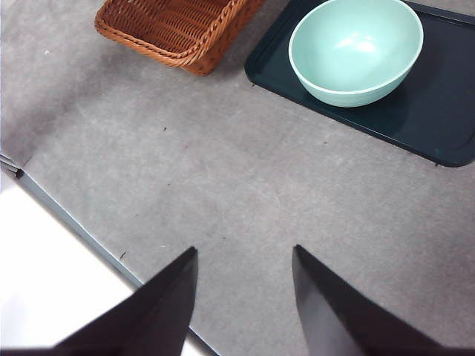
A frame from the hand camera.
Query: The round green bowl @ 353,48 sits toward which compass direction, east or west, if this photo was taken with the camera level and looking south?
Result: West.
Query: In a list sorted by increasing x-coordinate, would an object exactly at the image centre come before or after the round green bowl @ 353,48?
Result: Before.
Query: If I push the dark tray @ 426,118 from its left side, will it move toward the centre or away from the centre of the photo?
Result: Away from the centre.
